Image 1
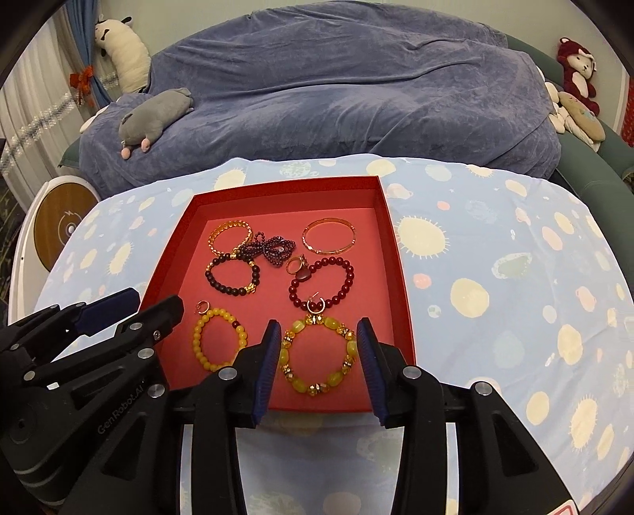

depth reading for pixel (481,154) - 0.672 m
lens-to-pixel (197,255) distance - 0.289 m
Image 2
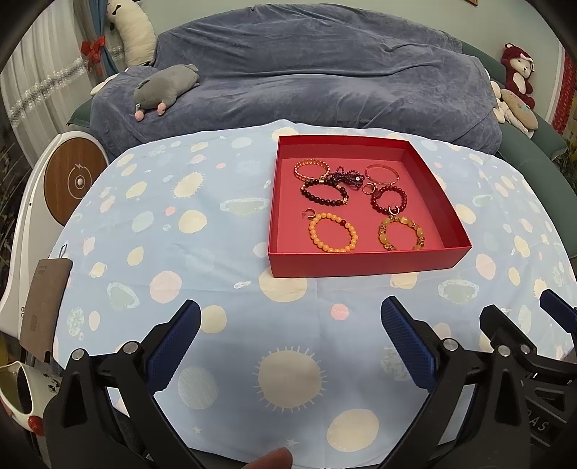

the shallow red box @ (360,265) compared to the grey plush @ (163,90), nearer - The shallow red box
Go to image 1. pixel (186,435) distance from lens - 0.162 m
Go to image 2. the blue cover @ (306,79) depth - 0.871 m
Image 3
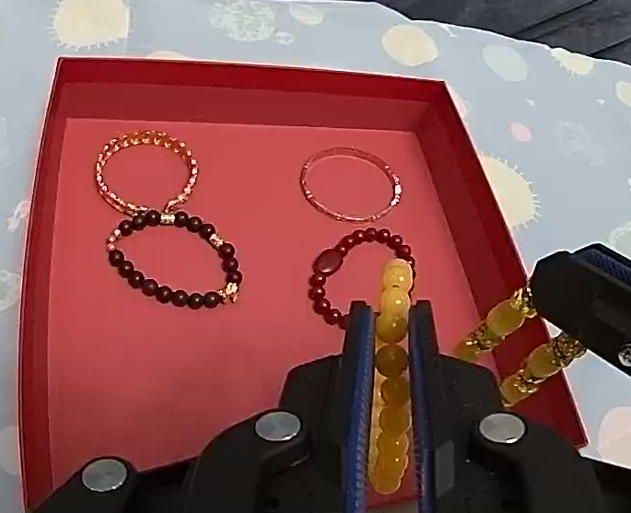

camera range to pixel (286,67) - 0.317 m
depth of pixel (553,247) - 0.364 m
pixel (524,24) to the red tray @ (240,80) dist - 0.809 m
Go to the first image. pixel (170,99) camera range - 0.811 m
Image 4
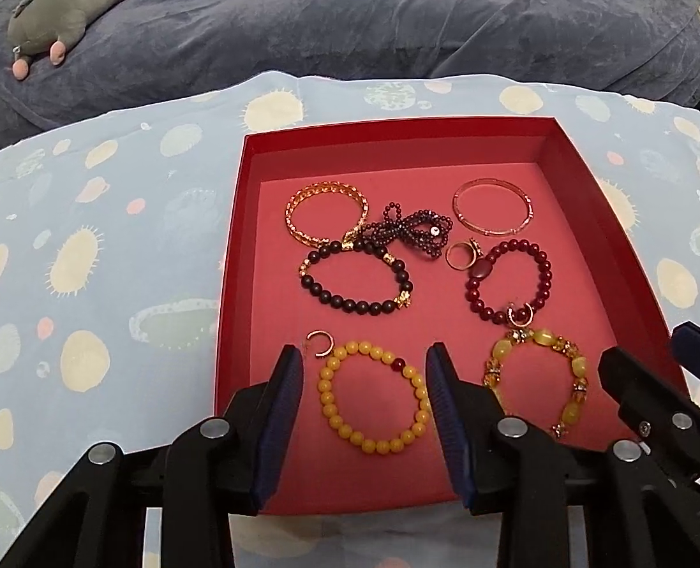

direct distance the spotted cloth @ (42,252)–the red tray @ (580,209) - 0.453 m
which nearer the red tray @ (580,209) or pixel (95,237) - The red tray @ (580,209)
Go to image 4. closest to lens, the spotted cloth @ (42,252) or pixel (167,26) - The spotted cloth @ (42,252)
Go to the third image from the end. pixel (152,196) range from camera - 0.353 m
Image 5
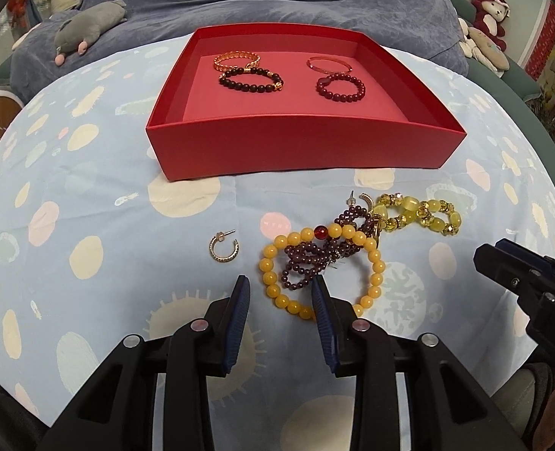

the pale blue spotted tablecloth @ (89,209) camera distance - 0.139 m
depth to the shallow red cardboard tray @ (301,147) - 0.143 m
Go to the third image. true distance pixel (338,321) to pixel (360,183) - 0.096 m
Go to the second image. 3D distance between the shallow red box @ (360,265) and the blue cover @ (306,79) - 1.004 m
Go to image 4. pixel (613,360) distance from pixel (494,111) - 0.304 m
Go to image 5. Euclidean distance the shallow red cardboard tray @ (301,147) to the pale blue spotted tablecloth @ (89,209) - 0.168 m
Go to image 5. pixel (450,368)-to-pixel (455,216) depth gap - 0.104 m
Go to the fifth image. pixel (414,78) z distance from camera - 0.182 m
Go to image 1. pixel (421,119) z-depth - 0.658 m
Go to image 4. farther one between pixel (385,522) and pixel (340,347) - Pixel (340,347)
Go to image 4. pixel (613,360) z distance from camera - 0.115 m
